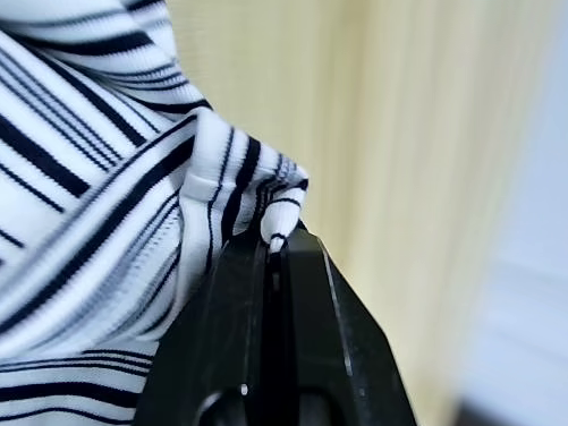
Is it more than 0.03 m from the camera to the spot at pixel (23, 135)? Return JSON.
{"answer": true}
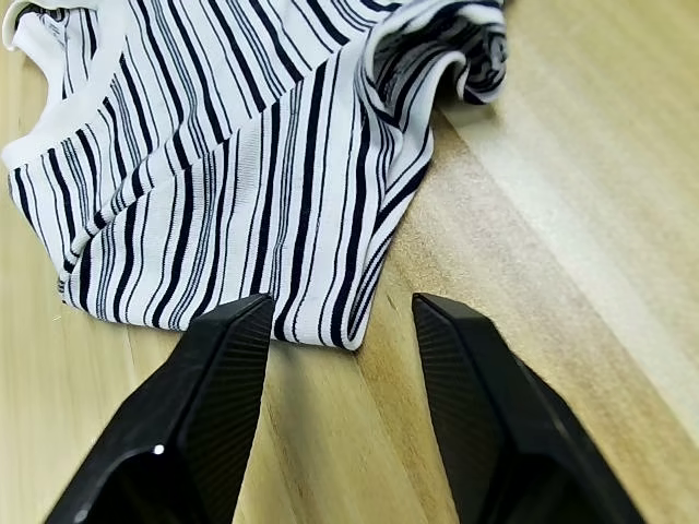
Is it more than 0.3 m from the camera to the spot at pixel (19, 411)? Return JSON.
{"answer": false}
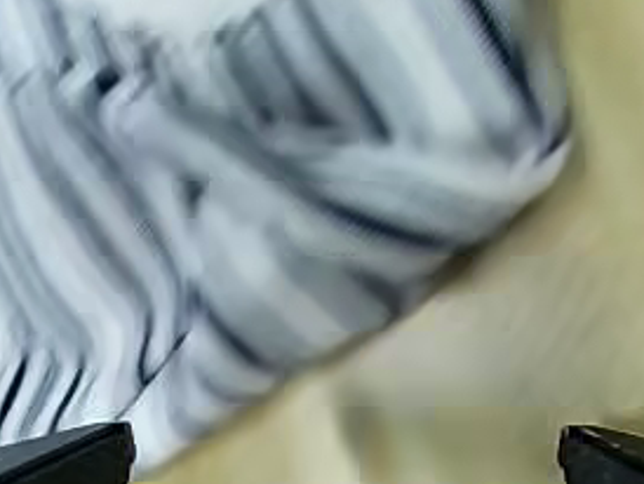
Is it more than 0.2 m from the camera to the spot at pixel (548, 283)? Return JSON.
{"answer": false}
